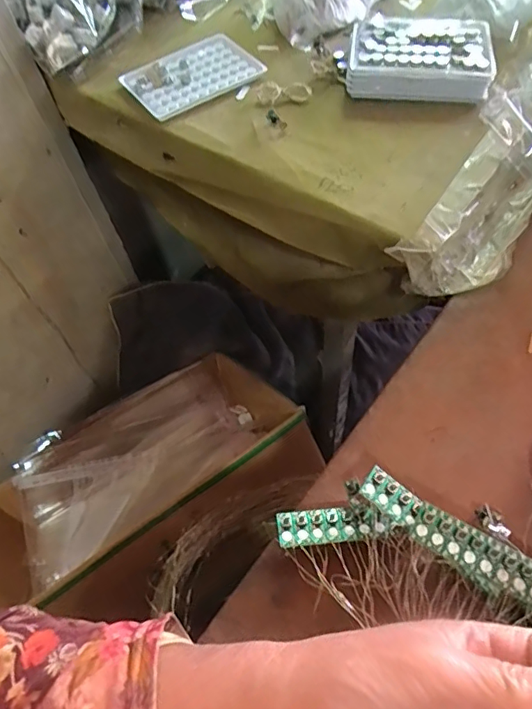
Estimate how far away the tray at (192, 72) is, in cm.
53.9
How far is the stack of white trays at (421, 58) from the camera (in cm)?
49.4
